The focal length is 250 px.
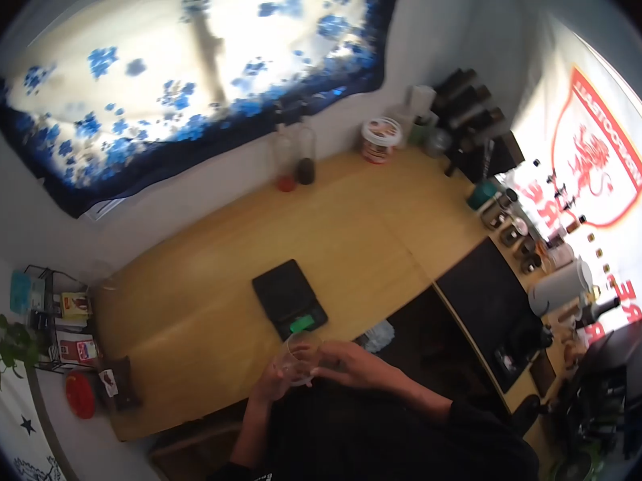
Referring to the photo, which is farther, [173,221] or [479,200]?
[479,200]

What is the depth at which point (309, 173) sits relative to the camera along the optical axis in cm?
78.0

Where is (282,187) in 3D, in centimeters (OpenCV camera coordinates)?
(-12.6, -17.1, 78.4)

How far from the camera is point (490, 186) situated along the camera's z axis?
0.74 meters

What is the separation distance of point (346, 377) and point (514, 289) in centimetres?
66.6

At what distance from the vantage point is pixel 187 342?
1.855 ft

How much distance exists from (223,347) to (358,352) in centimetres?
37.3

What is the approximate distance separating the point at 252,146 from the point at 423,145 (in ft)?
2.11

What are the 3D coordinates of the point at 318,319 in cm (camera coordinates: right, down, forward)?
(-0.6, 19.9, 60.5)

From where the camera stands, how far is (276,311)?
1.965 ft

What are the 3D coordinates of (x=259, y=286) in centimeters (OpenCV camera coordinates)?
(-16.1, 11.9, 62.5)

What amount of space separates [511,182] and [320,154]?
0.74m

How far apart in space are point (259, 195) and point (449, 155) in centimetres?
72.6

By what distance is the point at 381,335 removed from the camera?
0.77 metres

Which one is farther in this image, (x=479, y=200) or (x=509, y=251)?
(x=479, y=200)

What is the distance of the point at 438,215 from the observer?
759 mm

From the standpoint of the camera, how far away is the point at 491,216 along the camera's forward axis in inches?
27.98

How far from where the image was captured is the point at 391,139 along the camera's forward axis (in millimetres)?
746

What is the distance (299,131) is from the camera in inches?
24.39

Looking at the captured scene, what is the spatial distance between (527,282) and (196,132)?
108.3cm
